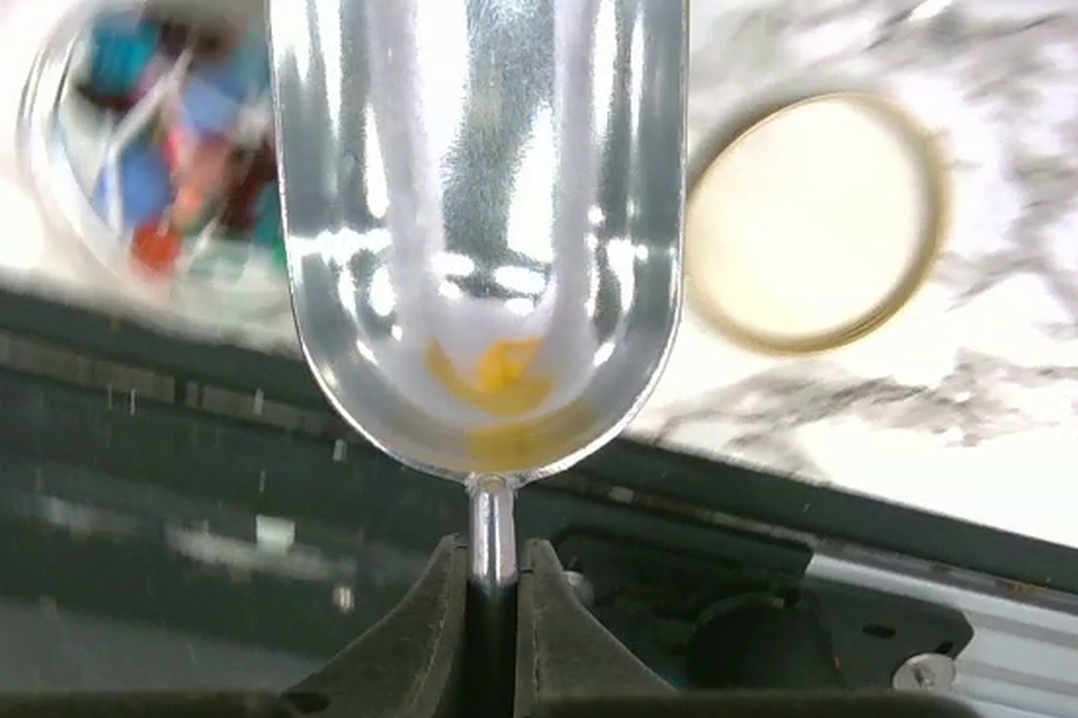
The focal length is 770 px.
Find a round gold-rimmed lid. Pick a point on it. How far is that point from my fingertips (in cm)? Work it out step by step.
Where the fingertips would meet: pixel (503, 560), depth ~ 14.9 cm
Round gold-rimmed lid: pixel (717, 303), depth ~ 27.1 cm
Ahead = object depth - fingertip depth = 27.1 - 14.9 = 12.2 cm
Right of the fingertips ~ 7.1 cm
Down from the fingertips ~ -7.4 cm
Distance = sqrt(ahead**2 + right**2 + down**2) = sqrt(12.2**2 + 7.1**2 + (-7.4)**2) = 15.9 cm
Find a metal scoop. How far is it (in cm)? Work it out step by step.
Position in the image: (483, 137)
Edge pixels: (311, 366), (663, 366)
Size in pixels = 663 - 311 = 352 px
Actual size ~ 5.2 cm
Depth = focal length * actual size / size in pixels = 770 * 5.2 / 352 = 11.4 cm
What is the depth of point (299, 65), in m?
0.10
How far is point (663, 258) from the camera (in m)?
0.12
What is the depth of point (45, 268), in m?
0.26
